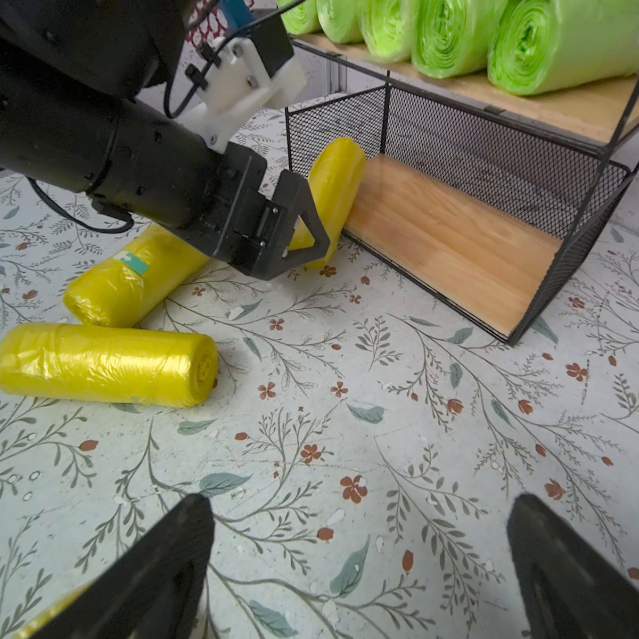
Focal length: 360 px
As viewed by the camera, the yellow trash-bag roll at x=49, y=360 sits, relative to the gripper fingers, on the left.
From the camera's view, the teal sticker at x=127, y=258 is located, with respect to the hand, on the left.
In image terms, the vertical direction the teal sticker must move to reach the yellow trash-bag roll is down.
